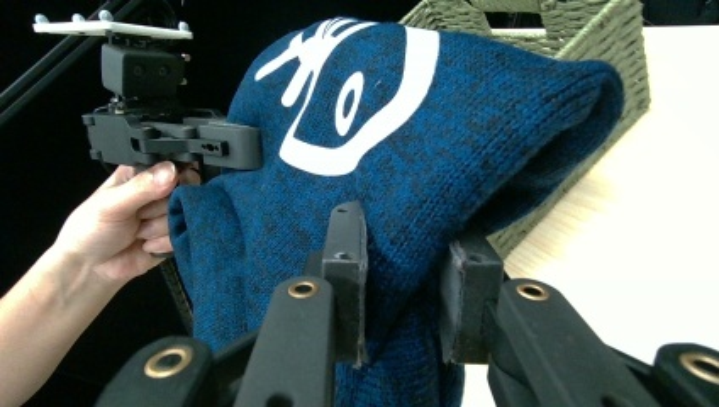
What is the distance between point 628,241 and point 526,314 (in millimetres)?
281

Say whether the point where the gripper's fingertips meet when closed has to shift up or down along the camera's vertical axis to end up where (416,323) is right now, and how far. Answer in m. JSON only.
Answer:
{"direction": "down", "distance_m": 0.022}

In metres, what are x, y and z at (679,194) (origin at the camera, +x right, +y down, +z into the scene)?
(0.246, -0.007, 0.281)

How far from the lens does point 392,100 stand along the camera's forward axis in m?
0.11

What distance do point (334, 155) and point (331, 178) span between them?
1.1 centimetres

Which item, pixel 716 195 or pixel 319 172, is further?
pixel 716 195

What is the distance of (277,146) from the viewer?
194 mm

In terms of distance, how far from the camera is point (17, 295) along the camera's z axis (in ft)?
0.94

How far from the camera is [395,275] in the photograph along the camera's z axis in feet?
0.28

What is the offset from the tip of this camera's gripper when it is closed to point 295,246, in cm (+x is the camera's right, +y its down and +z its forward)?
(-3.2, 0.9, 2.2)

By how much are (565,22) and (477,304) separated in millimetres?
373

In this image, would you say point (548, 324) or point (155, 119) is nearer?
point (548, 324)

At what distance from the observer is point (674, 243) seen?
0.862 ft

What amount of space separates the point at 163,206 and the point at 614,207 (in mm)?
353

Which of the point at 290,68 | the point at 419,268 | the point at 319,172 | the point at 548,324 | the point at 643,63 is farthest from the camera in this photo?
the point at 643,63

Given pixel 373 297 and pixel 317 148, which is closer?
pixel 373 297

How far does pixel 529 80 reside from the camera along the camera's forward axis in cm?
7.7

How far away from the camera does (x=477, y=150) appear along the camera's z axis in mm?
78

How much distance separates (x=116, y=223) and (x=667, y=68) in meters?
0.50

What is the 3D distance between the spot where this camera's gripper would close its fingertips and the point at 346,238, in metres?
0.03

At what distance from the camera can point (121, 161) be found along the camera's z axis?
0.24m

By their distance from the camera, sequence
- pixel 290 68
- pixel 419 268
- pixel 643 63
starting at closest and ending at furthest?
pixel 419 268 < pixel 290 68 < pixel 643 63

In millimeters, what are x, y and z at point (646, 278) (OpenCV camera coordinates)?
(204, 54, 259)

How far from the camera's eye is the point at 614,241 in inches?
11.26

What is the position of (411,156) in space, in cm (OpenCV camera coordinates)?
(1.3, -1.1, 9.1)

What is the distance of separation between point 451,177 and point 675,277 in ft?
0.87

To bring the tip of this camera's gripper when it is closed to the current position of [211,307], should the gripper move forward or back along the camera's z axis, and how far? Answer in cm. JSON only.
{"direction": "forward", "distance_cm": 4.6}
